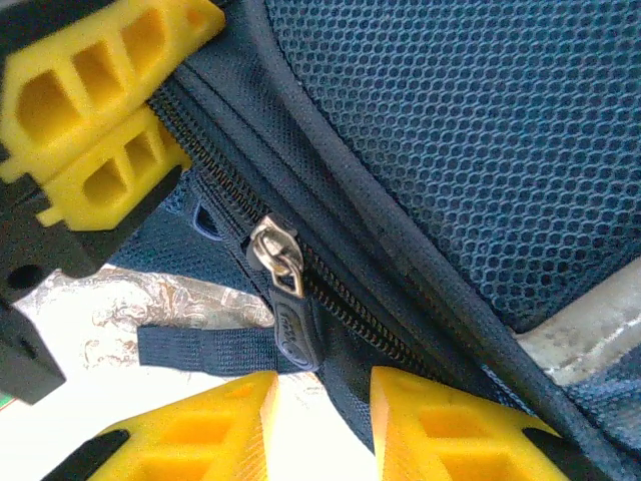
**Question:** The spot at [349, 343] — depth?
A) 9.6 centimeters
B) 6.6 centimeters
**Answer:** A) 9.6 centimeters

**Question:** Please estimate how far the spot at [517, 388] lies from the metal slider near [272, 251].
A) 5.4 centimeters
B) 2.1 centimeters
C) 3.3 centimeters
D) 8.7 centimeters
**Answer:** A) 5.4 centimeters

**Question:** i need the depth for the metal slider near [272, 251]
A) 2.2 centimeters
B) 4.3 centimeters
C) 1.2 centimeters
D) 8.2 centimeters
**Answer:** D) 8.2 centimeters

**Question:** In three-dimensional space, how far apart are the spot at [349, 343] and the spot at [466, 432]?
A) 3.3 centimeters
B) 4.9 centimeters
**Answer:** A) 3.3 centimeters

